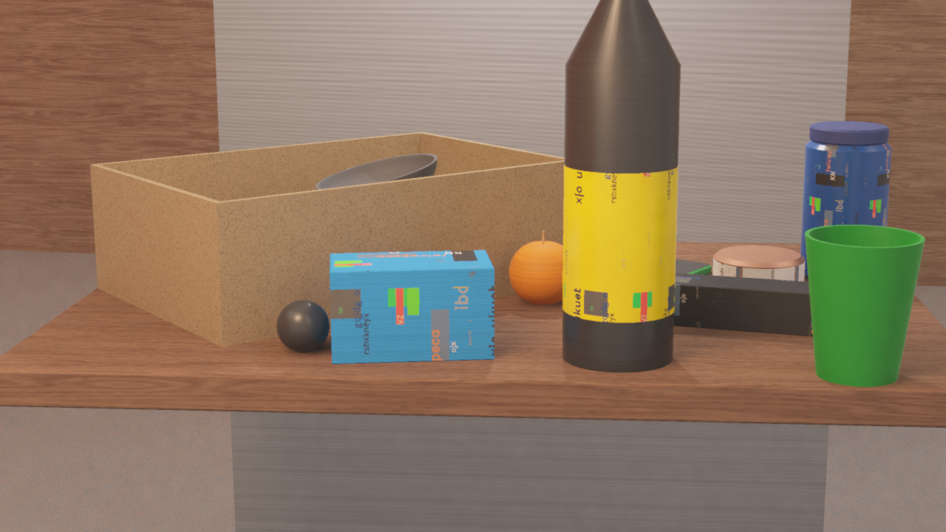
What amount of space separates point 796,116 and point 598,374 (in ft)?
2.71

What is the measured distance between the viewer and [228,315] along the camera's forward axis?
1.20m

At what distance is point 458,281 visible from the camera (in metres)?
1.15

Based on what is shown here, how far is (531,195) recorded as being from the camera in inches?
53.96

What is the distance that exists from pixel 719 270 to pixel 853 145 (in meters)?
0.17

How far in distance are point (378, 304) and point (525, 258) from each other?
211mm

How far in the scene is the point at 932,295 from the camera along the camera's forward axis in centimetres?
413.1

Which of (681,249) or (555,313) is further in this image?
(681,249)

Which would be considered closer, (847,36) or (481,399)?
(481,399)

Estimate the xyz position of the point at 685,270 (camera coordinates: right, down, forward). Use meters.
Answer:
(0.208, 0.004, 1.438)

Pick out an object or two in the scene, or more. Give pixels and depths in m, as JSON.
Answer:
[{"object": "box", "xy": [412, 307], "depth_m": 1.148}, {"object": "jar", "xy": [845, 176], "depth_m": 1.377}]

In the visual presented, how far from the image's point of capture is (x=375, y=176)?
4.788ft

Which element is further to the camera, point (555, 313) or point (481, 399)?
point (555, 313)

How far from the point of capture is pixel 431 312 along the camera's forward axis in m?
1.15

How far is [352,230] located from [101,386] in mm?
253

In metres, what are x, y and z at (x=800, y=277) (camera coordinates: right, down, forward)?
(0.304, 0.011, 1.362)

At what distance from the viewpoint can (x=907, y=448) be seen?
2896 mm

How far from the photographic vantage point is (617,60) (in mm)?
1080
